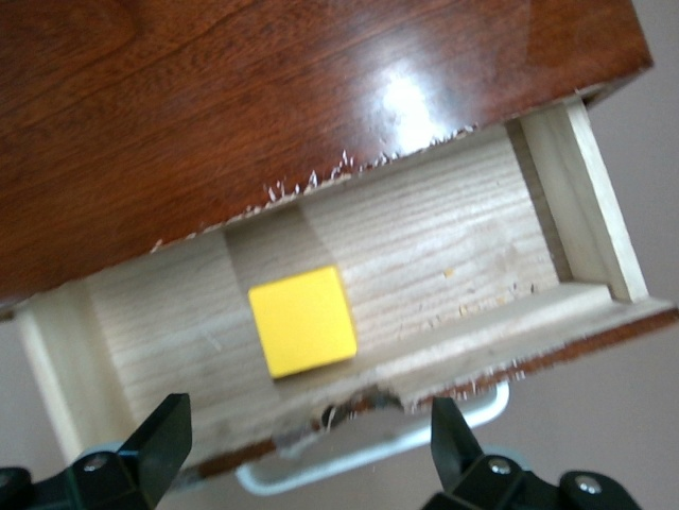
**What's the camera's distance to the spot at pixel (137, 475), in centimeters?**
11.2

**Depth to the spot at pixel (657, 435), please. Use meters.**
0.368

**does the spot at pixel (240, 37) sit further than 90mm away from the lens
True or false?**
True.

